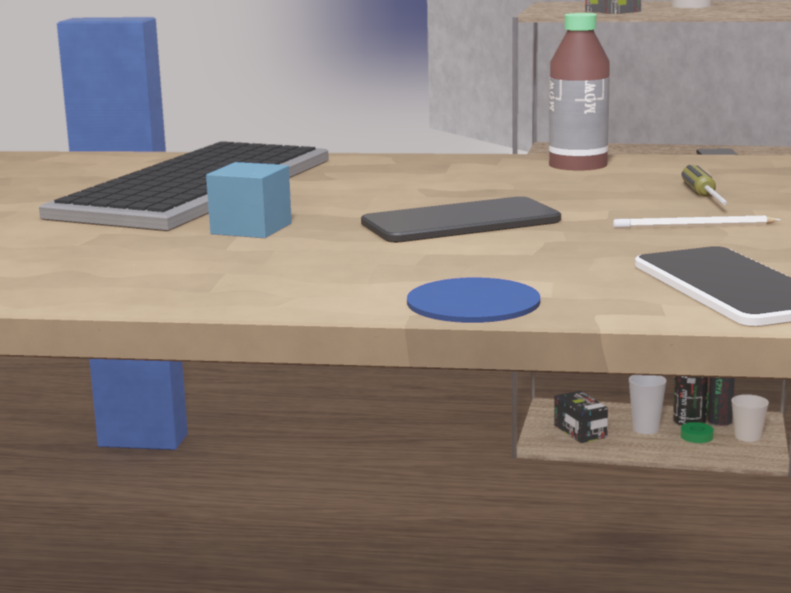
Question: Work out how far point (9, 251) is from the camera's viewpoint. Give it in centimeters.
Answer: approx. 105.4cm

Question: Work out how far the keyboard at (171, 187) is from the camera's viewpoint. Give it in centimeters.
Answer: approx. 118.9cm

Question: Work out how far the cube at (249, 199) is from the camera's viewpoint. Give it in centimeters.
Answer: approx. 106.8cm

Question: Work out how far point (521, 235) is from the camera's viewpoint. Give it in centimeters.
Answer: approx. 106.2cm

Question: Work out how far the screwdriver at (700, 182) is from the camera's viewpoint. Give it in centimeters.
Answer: approx. 116.6cm

